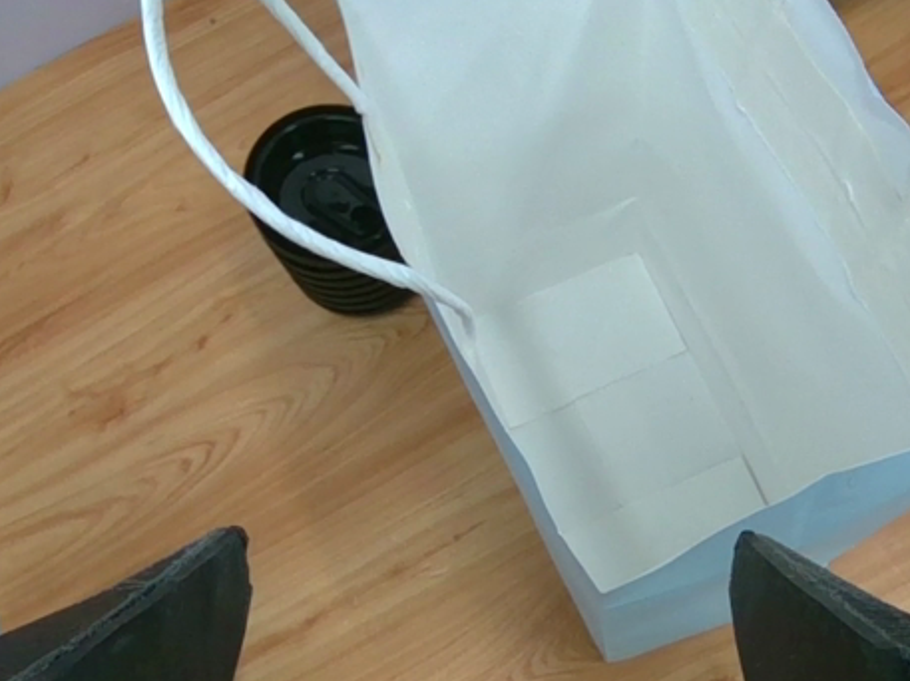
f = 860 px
[request] How far should you strafe to line up with the bag at (672, 381)? Give it in cm. Leave out the unit. Count right as positive.
[reply] 9.8
[request] What advance is still needed to bring the fingertips level with the bag at (672, 381)? Give it in cm. Leave out the unit.
[reply] 25.5
